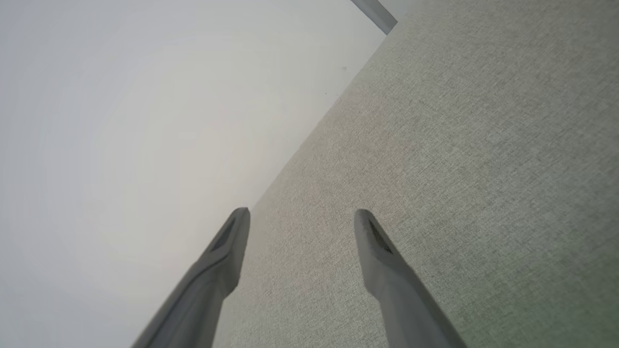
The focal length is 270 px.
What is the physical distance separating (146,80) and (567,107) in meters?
0.662

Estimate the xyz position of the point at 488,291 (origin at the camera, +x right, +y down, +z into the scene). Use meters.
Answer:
(0.087, 0.057, 0.126)

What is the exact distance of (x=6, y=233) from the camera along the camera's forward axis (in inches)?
27.23

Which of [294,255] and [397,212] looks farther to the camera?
[294,255]

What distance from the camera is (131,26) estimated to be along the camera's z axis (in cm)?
50.8

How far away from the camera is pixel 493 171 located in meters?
0.150

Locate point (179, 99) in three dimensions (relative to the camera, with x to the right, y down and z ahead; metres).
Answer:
(-0.289, -0.167, 0.586)

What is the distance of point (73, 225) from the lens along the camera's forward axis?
71.1 cm

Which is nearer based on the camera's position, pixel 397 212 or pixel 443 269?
pixel 443 269

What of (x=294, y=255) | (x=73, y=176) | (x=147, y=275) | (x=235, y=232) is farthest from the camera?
(x=147, y=275)

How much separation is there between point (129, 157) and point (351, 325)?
67.7 centimetres

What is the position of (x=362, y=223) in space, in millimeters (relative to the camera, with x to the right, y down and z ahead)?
(19, 18, 96)

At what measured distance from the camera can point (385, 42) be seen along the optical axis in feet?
1.198

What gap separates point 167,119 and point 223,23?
245mm

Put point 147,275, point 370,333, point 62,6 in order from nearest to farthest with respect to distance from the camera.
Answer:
point 370,333
point 62,6
point 147,275

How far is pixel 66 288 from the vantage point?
0.830 meters

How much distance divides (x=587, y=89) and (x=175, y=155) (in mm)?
698

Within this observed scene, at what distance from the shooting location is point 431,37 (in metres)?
0.265

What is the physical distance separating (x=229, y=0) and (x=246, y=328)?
55.7 centimetres

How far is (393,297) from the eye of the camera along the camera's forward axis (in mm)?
69

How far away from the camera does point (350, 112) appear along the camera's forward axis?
32.8 cm

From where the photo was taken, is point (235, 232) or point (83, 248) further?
point (83, 248)

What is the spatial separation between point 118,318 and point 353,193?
1.169 metres
